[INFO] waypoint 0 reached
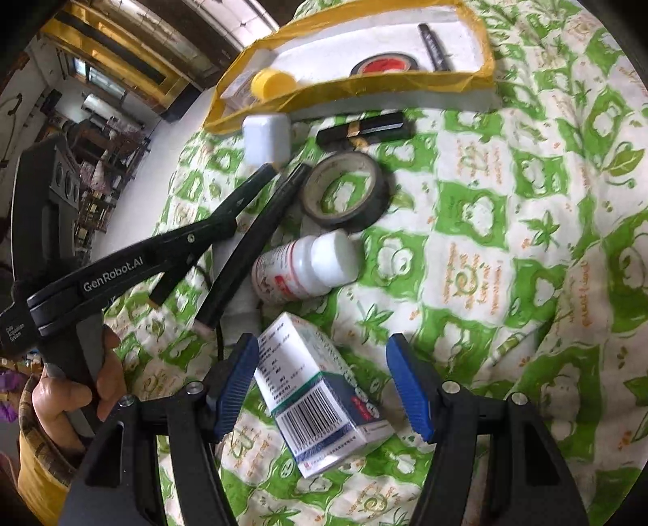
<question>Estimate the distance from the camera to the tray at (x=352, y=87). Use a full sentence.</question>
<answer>The range from the camera to the tray at (x=352, y=87) is 141 mm.</answer>
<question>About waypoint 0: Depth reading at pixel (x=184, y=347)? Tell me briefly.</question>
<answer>The range from the camera to pixel (x=184, y=347) is 170 mm.</answer>
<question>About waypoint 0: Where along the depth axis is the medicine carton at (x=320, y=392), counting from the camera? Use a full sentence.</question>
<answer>The picture puts the medicine carton at (x=320, y=392) at a depth of 95 mm.</answer>
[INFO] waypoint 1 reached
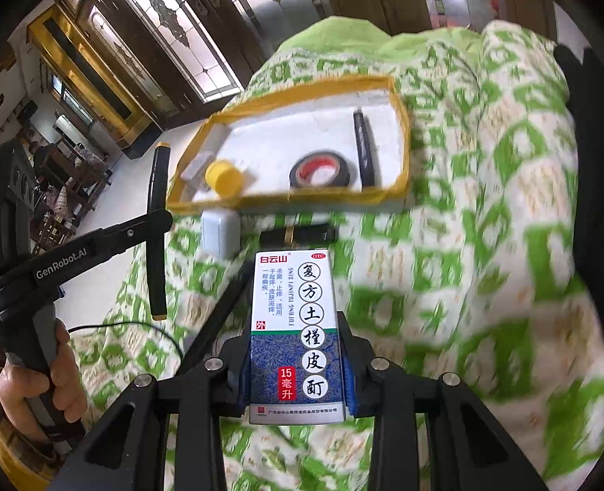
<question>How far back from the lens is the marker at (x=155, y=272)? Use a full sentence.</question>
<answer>In this image, the depth of the marker at (x=155, y=272) is roughly 159 mm.</answer>
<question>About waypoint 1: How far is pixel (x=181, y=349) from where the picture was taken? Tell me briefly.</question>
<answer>Pixel (x=181, y=349) sits 211 mm from the camera.</answer>
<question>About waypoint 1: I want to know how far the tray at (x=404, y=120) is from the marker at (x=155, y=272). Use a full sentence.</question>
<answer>A string stretched from the tray at (x=404, y=120) to the marker at (x=155, y=272) would measure 260 mm.</answer>
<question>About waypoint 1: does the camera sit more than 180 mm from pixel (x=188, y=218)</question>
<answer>yes</answer>
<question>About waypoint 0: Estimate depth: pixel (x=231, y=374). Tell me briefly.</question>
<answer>Pixel (x=231, y=374) lies at roughly 81 mm from the camera.</answer>
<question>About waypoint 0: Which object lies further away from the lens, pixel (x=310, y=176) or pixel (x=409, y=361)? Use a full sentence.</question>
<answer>Of the two, pixel (x=310, y=176) and pixel (x=409, y=361), the farther is pixel (x=310, y=176).</answer>
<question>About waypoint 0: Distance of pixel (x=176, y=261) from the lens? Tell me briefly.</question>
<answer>The z-distance from the camera to pixel (x=176, y=261) is 132 mm.</answer>
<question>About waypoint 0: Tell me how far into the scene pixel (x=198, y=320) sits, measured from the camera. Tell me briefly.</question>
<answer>Looking through the camera, pixel (x=198, y=320) is about 142 mm away.</answer>
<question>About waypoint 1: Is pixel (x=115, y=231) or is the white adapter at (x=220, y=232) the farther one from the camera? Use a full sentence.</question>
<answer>As for pixel (x=115, y=231) and the white adapter at (x=220, y=232), the farther away is the white adapter at (x=220, y=232).</answer>
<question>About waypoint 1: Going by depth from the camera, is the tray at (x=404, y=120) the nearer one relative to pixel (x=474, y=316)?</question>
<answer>no</answer>
